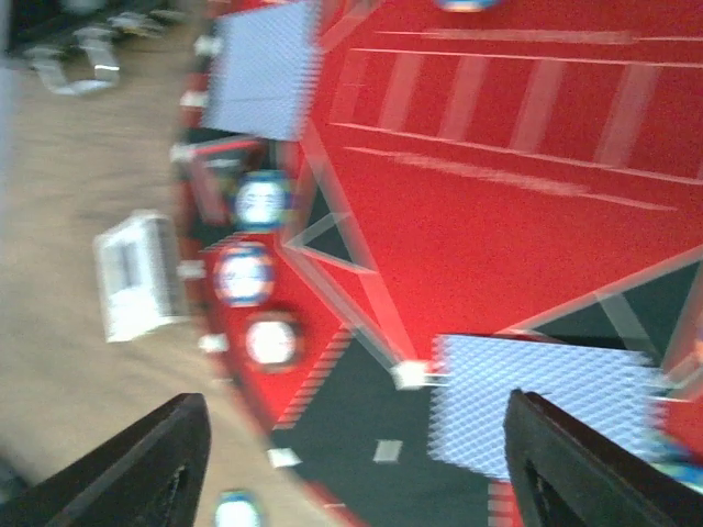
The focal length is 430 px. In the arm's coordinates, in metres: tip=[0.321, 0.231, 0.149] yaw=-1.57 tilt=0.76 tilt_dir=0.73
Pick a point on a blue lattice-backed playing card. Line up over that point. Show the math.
Blue lattice-backed playing card: at (604, 387)
Spot straight below the gripper: (499, 359)
Offset right in the image ≈ 0.043 m
Offset up in the image ≈ -0.009 m
Image right, in the arm's axes = (cos(yaw), sin(yaw)) = (cos(-1.57), sin(-1.57)) = (0.001, -1.000)
Image up, in the arm's axes = (-sin(yaw), cos(yaw)) = (1.000, 0.001)
Move = offset right × image right + offset up × image up = 0.043 × (0.001, -1.000) + (-0.009) × (1.000, 0.001) = (-0.009, -0.043) m
New position = tip + move = (0.321, 0.231) + (-0.009, -0.043) = (0.312, 0.188) m
Distance to move = √((-0.009)² + (-0.043)²) = 0.044 m
Lined up to begin with (within 0.02 m)? 0.044 ≥ 0.02, so no
